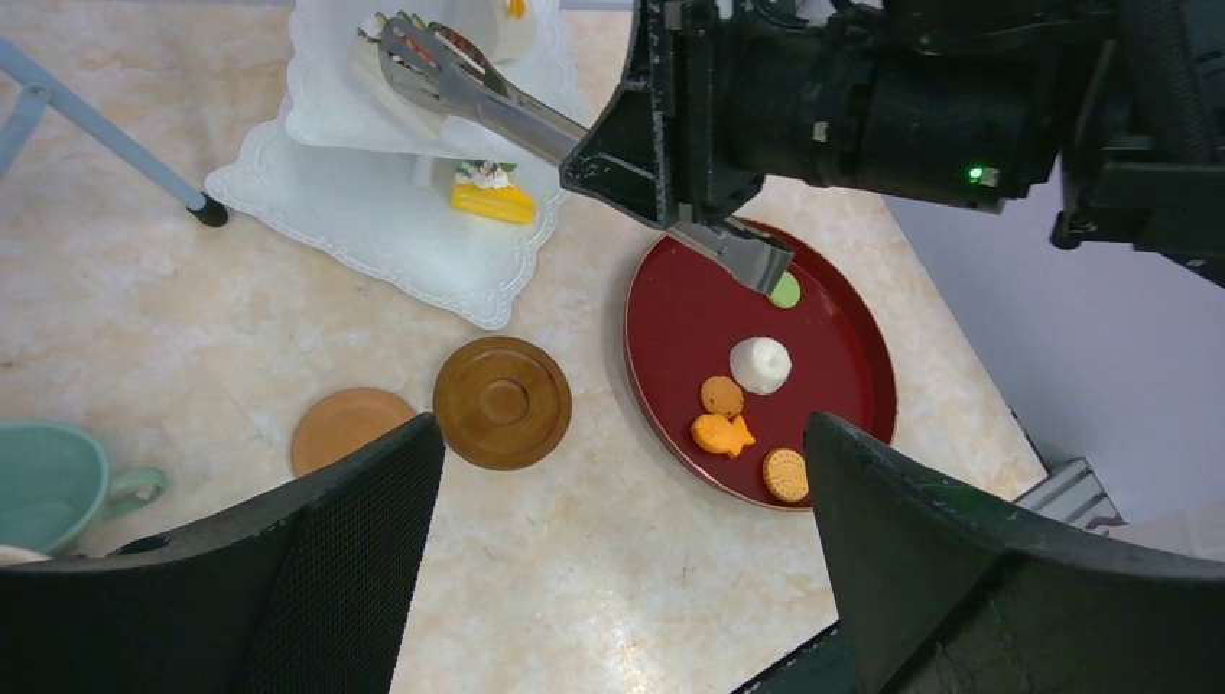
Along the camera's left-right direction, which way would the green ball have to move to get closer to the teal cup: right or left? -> Left
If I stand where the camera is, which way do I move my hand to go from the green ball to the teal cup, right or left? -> Left
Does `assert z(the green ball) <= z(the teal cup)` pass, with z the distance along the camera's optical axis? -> No
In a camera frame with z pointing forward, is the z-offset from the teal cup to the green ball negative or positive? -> Positive
